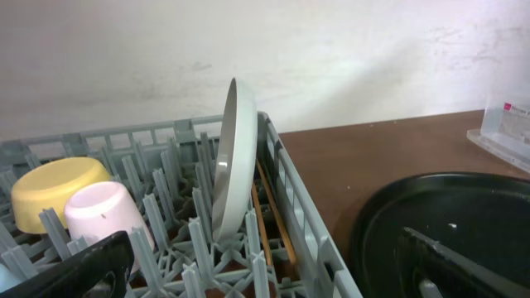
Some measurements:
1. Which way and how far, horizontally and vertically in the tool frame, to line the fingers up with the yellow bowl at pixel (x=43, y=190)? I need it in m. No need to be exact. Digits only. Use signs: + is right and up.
-0.26, -0.11
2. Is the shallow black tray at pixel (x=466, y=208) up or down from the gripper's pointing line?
down
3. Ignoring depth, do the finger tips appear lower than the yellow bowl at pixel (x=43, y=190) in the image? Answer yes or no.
yes
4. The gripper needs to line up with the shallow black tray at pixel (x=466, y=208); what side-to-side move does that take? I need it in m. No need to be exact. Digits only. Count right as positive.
+0.28
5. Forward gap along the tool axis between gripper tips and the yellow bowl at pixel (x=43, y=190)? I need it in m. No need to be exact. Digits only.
0.19
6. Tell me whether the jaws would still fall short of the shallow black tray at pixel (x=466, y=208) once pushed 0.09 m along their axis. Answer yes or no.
yes
